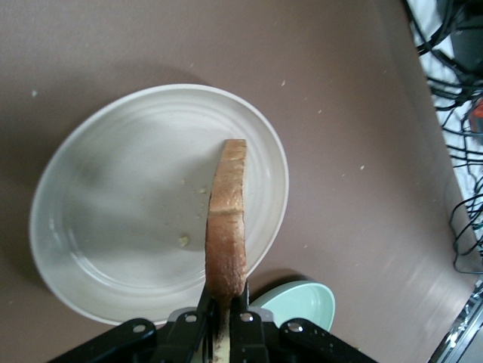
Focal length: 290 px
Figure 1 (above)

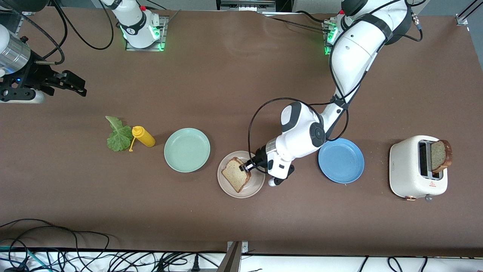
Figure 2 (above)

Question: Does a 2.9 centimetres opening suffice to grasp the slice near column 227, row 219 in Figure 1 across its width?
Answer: Yes

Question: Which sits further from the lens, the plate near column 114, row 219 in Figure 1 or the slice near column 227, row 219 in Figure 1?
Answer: the plate

